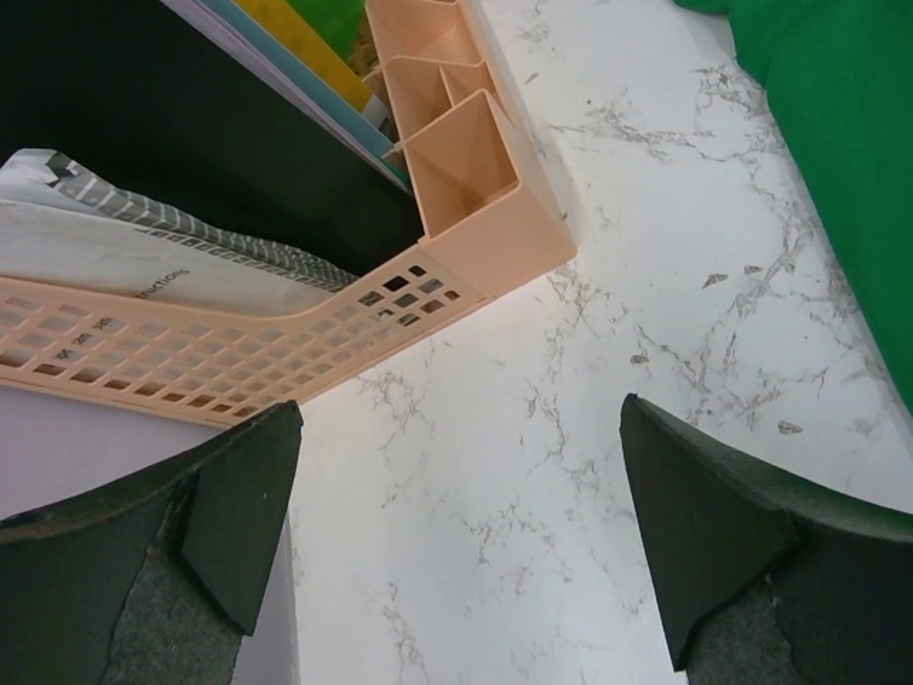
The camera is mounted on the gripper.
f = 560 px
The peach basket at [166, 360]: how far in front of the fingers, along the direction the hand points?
Around 5.6 in to go.
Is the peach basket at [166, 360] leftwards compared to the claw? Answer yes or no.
yes
